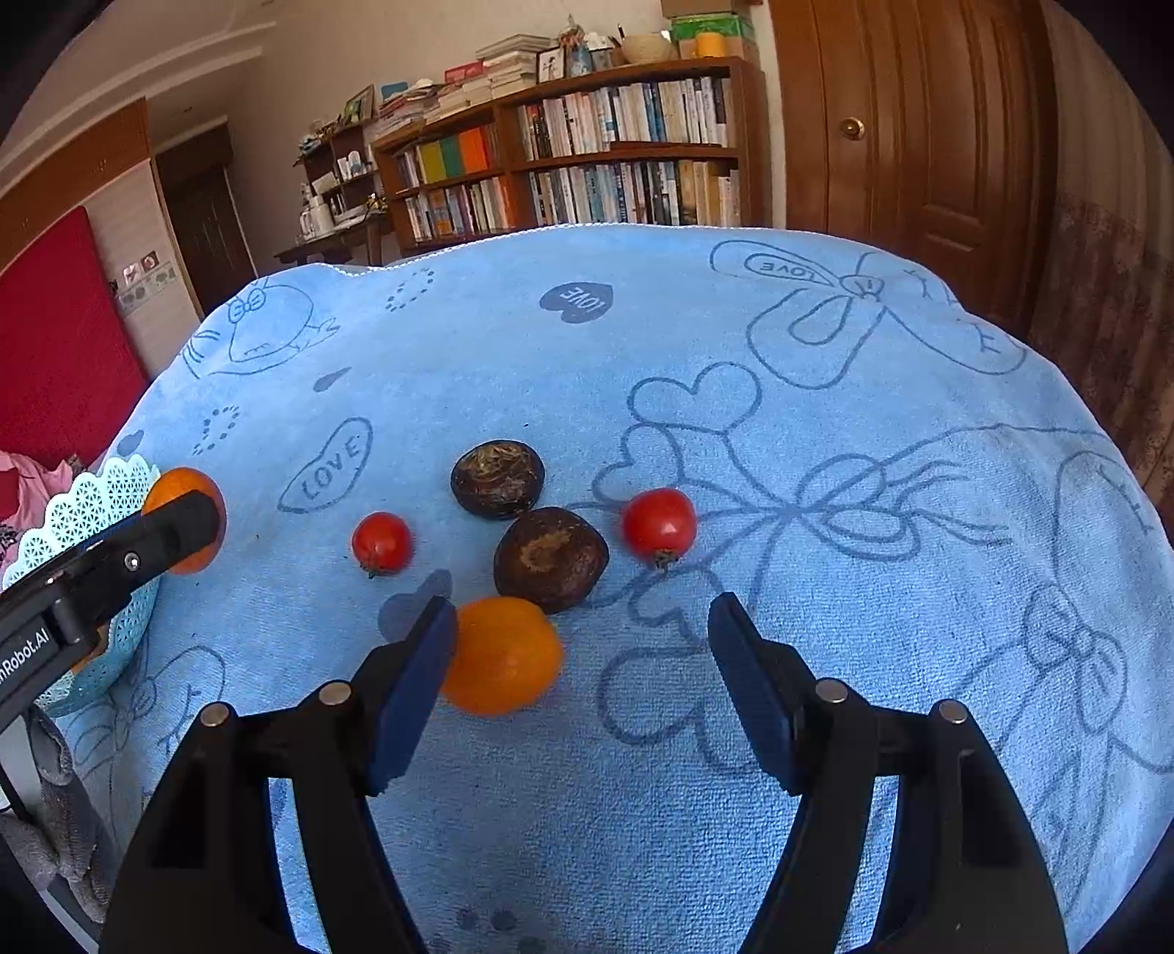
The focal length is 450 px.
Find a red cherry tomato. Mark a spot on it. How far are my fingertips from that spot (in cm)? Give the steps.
Where the fingertips would meet: at (586, 608), depth ~ 12.9 cm
Red cherry tomato: at (658, 518), depth ~ 15.9 cm
Ahead = object depth - fingertip depth = 15.9 - 12.9 = 3.0 cm
Right of the fingertips ~ 2.6 cm
Down from the fingertips ~ -2.4 cm
Straight-line distance = sqrt(ahead**2 + right**2 + down**2) = sqrt(3.0**2 + 2.6**2 + (-2.4)**2) = 4.6 cm
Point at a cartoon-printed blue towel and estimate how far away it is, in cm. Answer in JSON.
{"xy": [915, 508], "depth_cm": 16.2}
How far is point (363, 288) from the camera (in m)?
0.46
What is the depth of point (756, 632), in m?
0.09
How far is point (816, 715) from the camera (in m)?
0.07
